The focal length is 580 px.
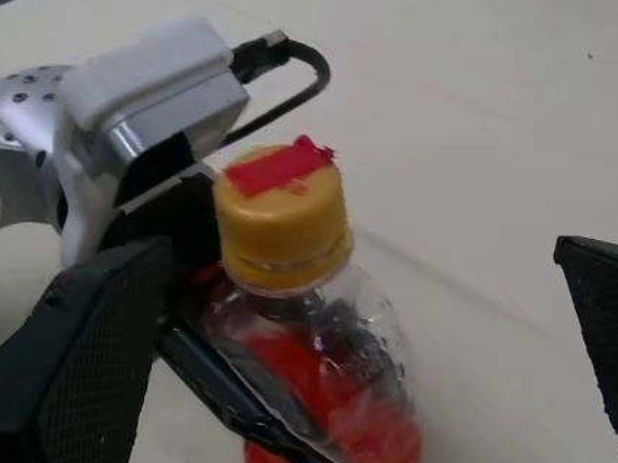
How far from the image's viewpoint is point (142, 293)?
0.293 feet

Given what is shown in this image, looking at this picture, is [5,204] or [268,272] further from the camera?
[5,204]

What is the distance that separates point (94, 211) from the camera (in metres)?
0.167

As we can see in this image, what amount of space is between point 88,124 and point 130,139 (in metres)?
0.011

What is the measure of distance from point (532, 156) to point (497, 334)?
140 millimetres

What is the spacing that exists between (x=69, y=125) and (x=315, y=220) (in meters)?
0.073

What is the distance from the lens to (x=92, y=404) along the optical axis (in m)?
0.071

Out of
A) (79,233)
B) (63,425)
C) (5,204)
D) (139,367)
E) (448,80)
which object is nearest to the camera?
(63,425)

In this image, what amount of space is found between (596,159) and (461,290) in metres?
0.139

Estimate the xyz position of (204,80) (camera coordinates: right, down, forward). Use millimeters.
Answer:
(-28, -40, 150)

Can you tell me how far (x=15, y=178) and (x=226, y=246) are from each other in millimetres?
139

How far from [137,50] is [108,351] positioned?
0.095 metres

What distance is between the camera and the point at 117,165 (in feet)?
0.472

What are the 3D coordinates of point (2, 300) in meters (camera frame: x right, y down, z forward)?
(-0.181, 0.041, 0.336)

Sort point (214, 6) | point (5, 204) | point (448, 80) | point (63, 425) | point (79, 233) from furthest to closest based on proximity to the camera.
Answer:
point (214, 6)
point (448, 80)
point (5, 204)
point (79, 233)
point (63, 425)

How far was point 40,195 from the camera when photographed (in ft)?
0.774

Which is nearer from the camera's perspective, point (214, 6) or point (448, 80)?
point (448, 80)

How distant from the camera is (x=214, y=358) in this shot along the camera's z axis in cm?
15.3

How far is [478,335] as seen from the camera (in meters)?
0.277

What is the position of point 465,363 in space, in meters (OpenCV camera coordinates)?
(0.072, 0.061, 0.267)

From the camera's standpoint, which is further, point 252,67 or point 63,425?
point 252,67

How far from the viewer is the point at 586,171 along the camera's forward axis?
1.145 ft

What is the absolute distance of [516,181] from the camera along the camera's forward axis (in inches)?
13.75
